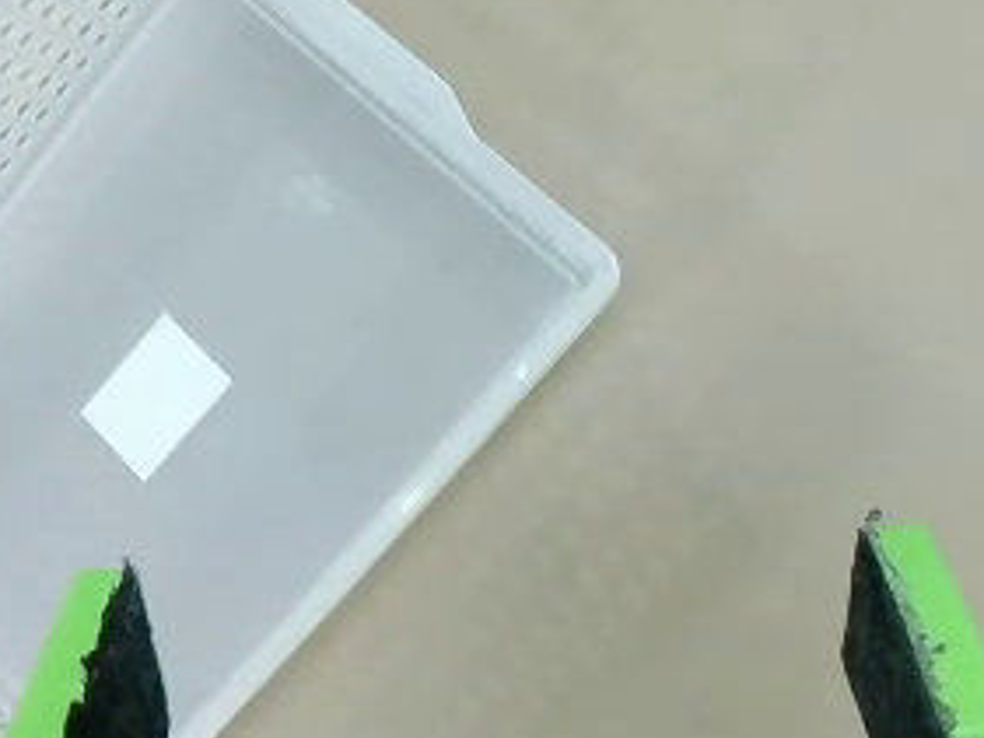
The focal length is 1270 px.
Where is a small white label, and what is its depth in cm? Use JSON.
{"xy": [152, 396], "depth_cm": 43.6}
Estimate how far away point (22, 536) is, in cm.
44.0
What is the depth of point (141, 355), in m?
0.44
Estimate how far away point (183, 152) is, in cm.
44.3
